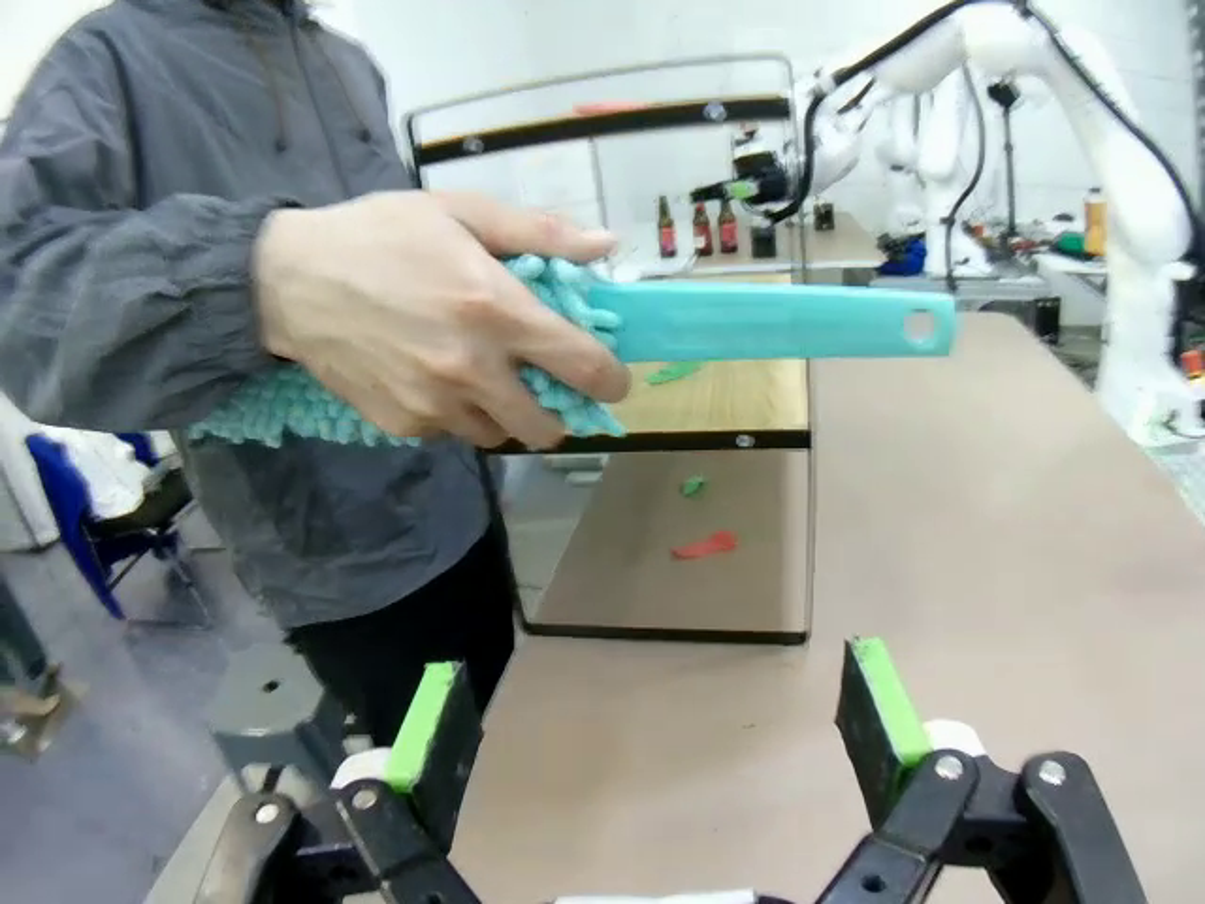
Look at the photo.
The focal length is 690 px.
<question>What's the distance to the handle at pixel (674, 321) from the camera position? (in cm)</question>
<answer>around 25.7 centimeters</answer>
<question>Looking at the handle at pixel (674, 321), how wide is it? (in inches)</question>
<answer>around 1.1 inches</answer>
